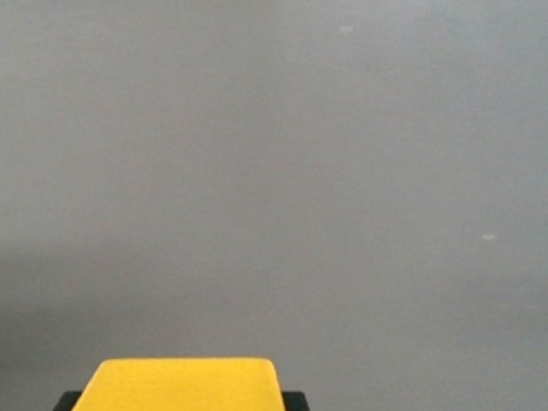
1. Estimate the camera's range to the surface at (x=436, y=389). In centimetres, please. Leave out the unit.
57.8
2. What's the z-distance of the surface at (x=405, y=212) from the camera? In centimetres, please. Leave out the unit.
53.8
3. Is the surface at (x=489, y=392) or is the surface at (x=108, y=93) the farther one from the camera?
surface at (x=489, y=392)
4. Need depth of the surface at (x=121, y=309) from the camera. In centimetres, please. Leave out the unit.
52.2
